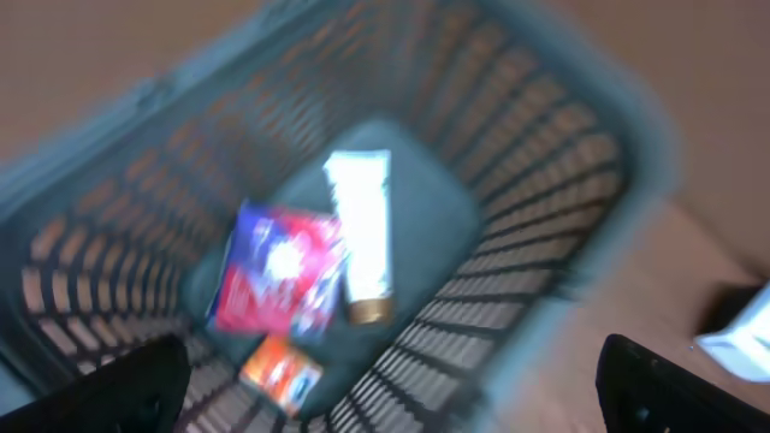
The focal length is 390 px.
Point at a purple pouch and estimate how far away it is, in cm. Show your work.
Pixel: (276, 276)
Endpoints: (269, 333), (289, 210)
Size in pixels = √((289 − 269)² + (333 − 210)²) = 125 px
Actual size ≈ 13.2 cm
Depth = focal length × actual size / size in pixels = 390 × 13.2 / 125 = 41.2 cm
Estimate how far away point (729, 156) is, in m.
0.534
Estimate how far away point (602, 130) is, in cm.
32.9
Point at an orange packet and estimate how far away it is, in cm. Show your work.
Pixel: (283, 369)
Endpoints: (254, 352), (307, 392)
Size in pixels = √((307 − 254)² + (392 − 352)²) = 66 px
Actual size ≈ 7.1 cm
Depth = focal length × actual size / size in pixels = 390 × 7.1 / 66 = 42.0 cm
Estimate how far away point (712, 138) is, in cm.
53.6
